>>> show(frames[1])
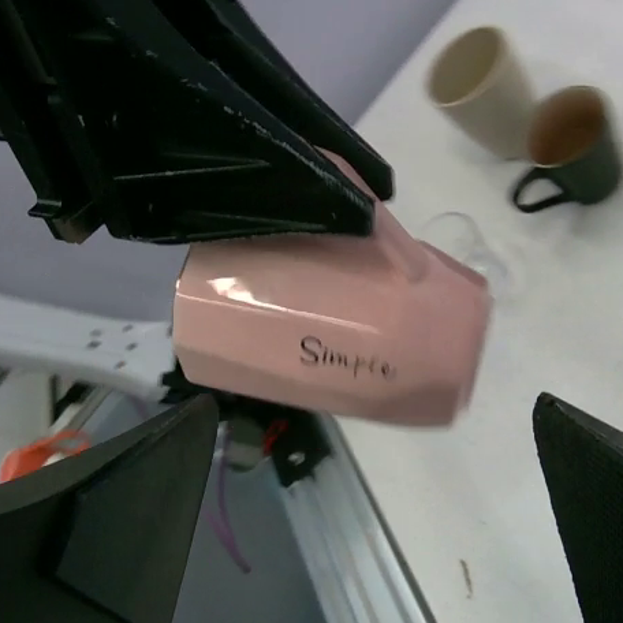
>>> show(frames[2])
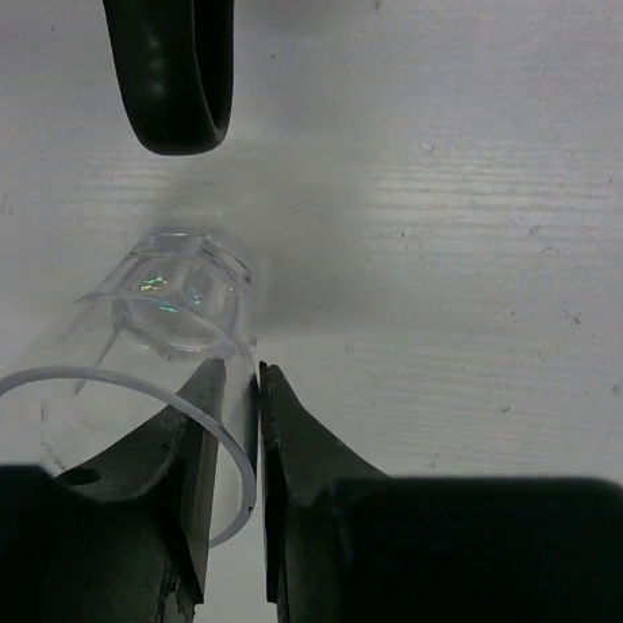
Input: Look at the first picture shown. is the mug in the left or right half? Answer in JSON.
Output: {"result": "right"}
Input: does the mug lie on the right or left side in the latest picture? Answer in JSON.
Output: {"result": "left"}
